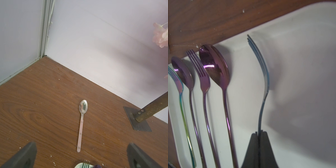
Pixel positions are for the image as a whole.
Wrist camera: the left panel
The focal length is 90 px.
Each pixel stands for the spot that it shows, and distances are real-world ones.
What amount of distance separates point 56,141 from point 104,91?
0.45 meters

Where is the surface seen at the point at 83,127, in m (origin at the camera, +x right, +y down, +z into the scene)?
(-0.001, 0.171, 0.385)

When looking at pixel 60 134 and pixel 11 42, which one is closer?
pixel 60 134

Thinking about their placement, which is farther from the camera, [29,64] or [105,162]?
[29,64]

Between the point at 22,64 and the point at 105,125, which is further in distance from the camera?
the point at 22,64

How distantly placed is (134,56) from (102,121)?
0.38 m

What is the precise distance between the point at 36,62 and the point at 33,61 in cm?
4.3

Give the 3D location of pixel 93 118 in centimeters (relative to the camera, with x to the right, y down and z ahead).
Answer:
(4.6, 15.5, 44.5)

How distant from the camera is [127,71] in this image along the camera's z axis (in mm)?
595

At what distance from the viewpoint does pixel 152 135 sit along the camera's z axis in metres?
0.56

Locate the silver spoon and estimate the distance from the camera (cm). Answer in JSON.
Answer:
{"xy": [83, 107], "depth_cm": 42.4}

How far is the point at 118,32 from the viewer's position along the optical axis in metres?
0.51

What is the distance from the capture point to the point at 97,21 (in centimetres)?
50.5

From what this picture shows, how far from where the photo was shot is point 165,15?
1.478 ft

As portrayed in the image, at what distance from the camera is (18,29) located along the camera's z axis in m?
0.40

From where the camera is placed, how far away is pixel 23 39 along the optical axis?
0.44m

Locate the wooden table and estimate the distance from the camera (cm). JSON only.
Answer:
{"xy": [18, 116], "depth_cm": 30.6}

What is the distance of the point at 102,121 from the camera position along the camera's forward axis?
45.1 centimetres

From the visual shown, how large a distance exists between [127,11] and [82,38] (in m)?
0.24
